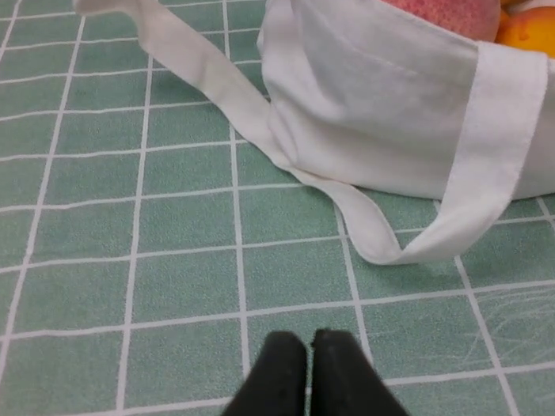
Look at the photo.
- What depth does the camera see point column 125, row 181 at, in centimeters? Leave out the unit.
= 35.6
- distance from camera to point column 127, row 165, in centimeters? Leave out the unit.
= 36.5
- I wonder if point column 366, row 190 is further away from the camera than point column 427, row 32. (Y/N)
= Y
- how far between point column 216, row 187 and point column 366, row 190
In centimeters, please. Leave out the unit.
= 7.3
